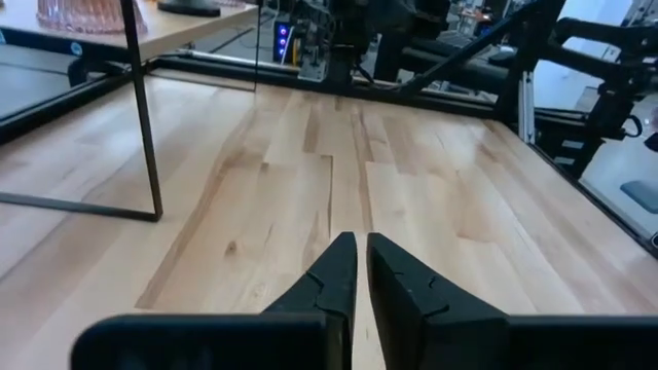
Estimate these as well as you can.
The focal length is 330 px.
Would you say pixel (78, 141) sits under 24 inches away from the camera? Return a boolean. True
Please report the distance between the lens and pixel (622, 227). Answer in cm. Roughly 40.4 centimetres.
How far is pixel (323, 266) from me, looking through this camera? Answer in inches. Roughly 3.1 inches.
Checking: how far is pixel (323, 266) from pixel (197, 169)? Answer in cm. Roughly 31.6 centimetres.
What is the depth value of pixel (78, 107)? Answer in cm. Roughly 43.0 centimetres.
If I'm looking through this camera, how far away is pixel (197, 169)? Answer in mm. Roughly 358 millimetres.
